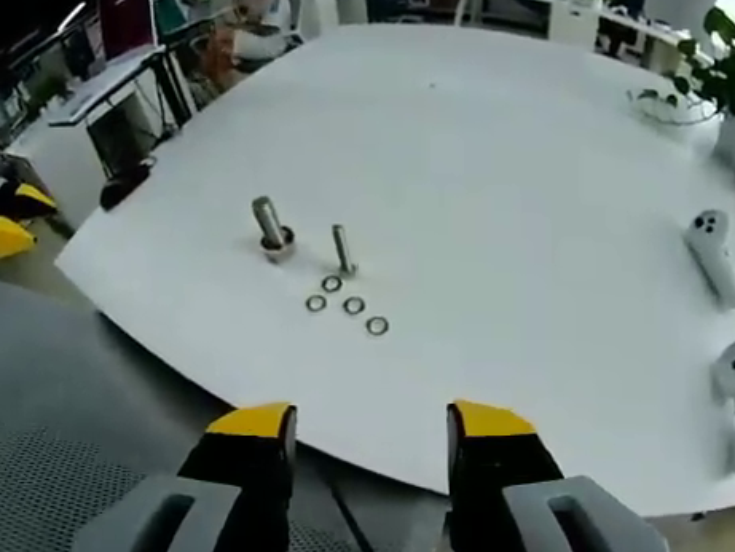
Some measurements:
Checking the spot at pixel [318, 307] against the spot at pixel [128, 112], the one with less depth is the spot at pixel [318, 307].
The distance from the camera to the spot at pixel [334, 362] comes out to 26.5 cm.
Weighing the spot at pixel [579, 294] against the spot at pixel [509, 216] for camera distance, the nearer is the spot at pixel [579, 294].
